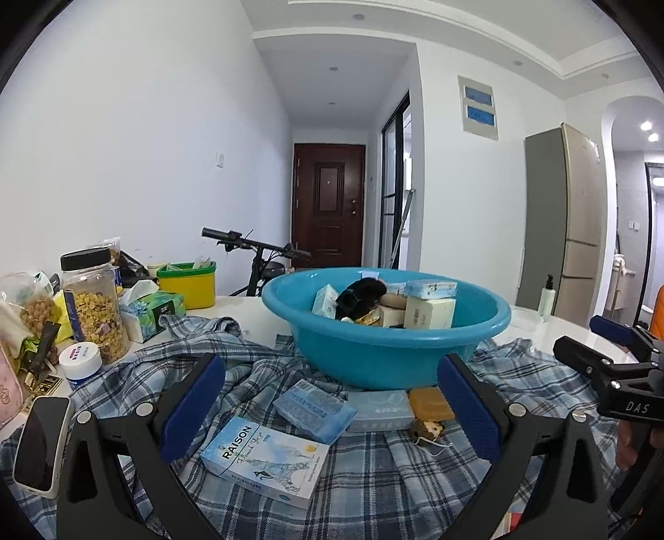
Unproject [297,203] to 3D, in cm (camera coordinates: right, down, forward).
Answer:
(-56.5, -129.6, 413.6)

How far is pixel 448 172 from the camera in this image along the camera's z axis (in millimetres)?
1545

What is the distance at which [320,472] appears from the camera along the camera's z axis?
5.77 inches

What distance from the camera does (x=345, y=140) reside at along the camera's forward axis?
12.611 ft

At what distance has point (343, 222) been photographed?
4.211 meters

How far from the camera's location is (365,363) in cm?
23.9

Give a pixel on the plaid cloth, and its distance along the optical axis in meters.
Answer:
(374, 490), 0.144 meters

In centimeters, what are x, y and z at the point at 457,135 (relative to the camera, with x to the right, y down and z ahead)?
(91.2, -104.9, 146.2)

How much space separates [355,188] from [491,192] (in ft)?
9.054

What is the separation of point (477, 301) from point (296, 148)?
4297mm

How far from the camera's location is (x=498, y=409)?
0.204ft

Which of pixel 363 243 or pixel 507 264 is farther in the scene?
pixel 363 243

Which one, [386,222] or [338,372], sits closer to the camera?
[338,372]

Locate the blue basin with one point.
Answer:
[386,353]

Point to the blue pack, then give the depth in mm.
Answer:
(316, 409), 203 mm

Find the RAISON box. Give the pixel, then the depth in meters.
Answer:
(266,465), 0.145 meters

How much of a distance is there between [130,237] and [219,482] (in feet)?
2.778

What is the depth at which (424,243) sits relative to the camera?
1.687 meters

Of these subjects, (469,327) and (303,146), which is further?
(303,146)

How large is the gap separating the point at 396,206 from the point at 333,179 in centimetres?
173.4

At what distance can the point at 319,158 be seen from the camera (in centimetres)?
395.2
